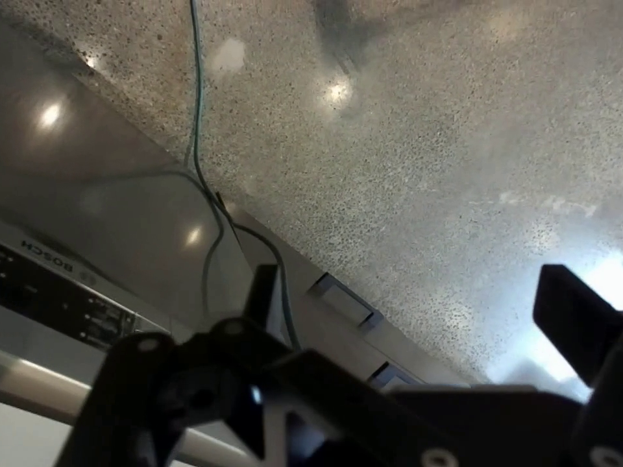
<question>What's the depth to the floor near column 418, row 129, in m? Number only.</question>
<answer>1.20</answer>
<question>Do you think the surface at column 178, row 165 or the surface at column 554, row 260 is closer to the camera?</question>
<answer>surface at column 178, row 165</answer>
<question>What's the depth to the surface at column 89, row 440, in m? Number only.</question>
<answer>0.08</answer>
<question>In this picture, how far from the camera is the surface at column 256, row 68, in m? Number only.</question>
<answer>1.01</answer>
